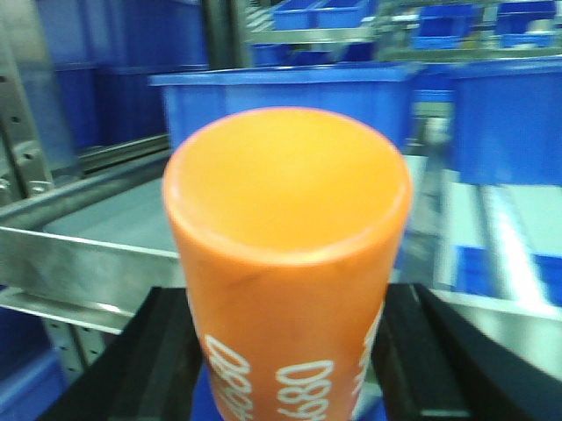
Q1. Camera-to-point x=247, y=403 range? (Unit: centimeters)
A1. 9.9 centimeters

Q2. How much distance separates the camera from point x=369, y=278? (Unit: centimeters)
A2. 8.0 centimeters

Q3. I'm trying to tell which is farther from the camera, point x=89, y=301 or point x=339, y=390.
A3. Point x=89, y=301

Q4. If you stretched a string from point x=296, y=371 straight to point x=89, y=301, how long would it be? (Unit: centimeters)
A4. 42.4 centimeters

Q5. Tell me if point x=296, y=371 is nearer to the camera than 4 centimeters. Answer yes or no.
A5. No

